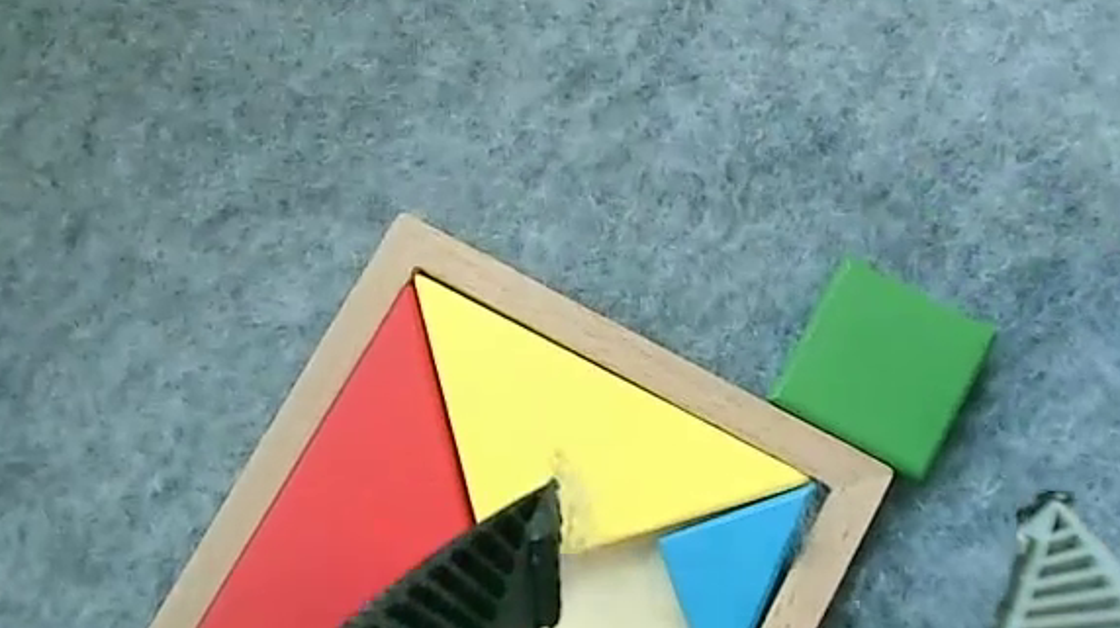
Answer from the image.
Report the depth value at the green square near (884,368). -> Its depth is about 18.4 cm.
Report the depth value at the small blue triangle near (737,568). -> Its depth is about 17.9 cm.
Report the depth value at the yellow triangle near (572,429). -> Its depth is about 18.8 cm.
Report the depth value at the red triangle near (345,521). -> Its depth is about 18.8 cm.
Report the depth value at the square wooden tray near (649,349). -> Its depth is about 19.2 cm.
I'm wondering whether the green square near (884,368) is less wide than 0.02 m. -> No
